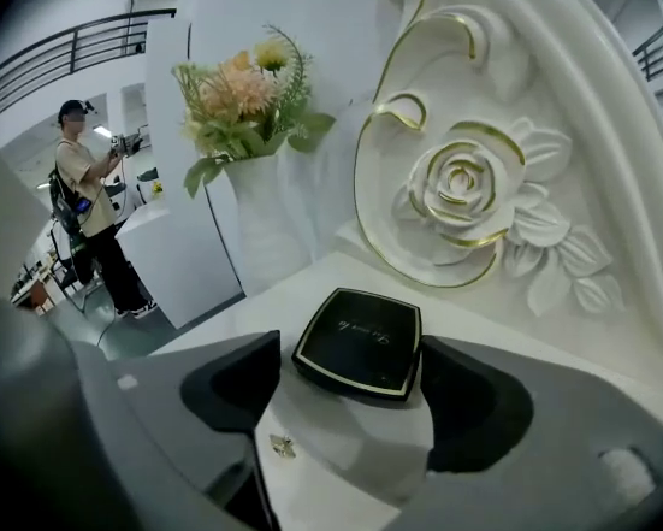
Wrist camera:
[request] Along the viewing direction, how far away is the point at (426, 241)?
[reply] Approximately 4.6 in.
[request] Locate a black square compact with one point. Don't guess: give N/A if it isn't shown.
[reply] (359, 342)
